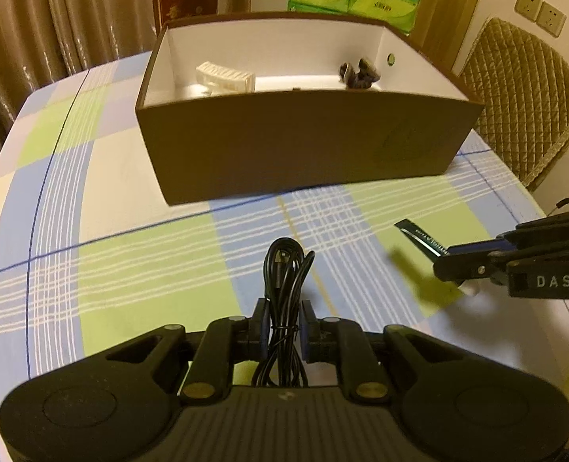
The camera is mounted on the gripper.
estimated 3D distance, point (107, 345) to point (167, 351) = 179 mm.
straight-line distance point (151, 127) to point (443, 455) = 242 mm.
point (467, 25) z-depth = 664 mm.
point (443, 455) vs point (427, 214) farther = Point (427, 214).
